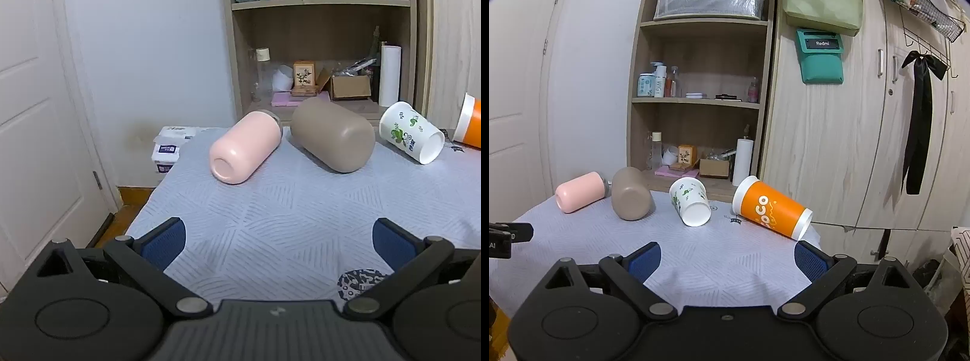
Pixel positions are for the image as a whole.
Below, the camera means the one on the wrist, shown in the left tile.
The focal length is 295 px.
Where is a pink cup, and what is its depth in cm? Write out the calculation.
Pixel: (243, 147)
Edge pixels: (229, 129), (261, 164)
Apparent size = √((261 − 229)² + (164 − 129)²) = 47 px
Physical size ≈ 6.1 cm
Distance = focal length × physical size ÷ apparent size = 295 × 6.1 ÷ 47 = 38.3 cm
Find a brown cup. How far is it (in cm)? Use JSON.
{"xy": [333, 133], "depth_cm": 34.6}
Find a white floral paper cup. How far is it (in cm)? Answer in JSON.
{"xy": [411, 131], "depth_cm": 36.9}
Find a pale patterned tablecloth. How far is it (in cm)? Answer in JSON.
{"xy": [292, 216], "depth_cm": 30.7}
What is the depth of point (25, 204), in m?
0.817
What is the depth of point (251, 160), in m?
0.357
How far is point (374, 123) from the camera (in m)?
0.752
